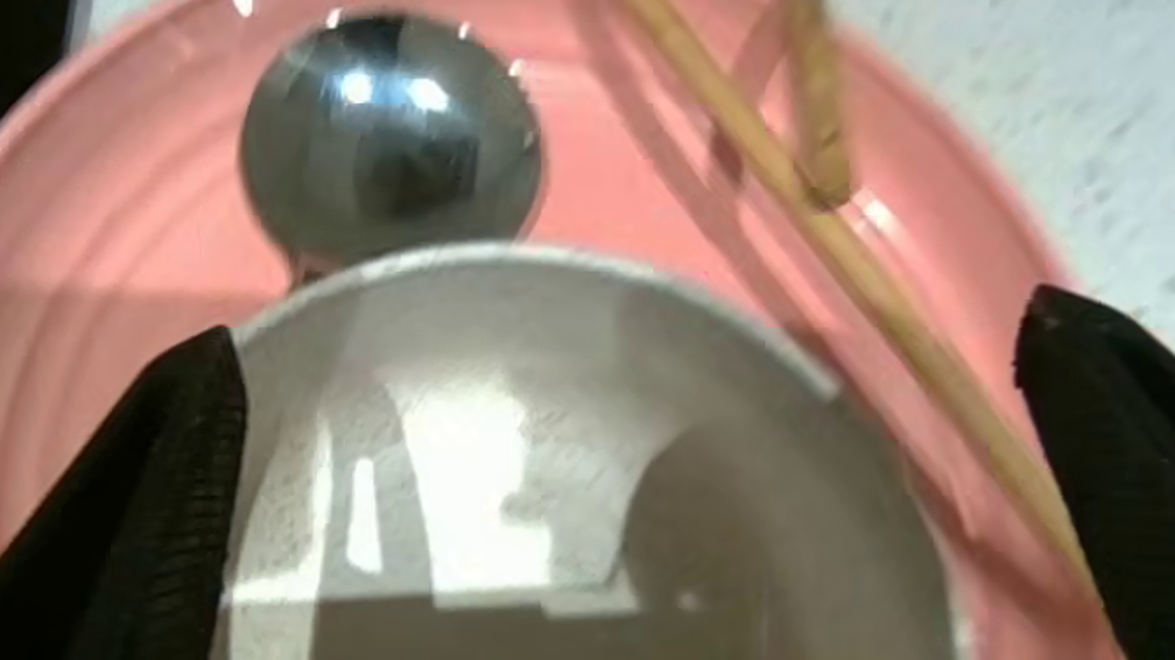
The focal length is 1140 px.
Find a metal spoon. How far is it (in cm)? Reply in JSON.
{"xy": [389, 146], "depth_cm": 19.0}
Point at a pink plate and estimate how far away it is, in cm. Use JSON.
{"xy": [93, 251], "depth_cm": 19.0}
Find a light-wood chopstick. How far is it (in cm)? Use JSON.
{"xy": [941, 373], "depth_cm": 19.0}
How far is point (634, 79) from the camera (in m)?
0.219
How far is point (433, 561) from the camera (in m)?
0.191
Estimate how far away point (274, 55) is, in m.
0.199
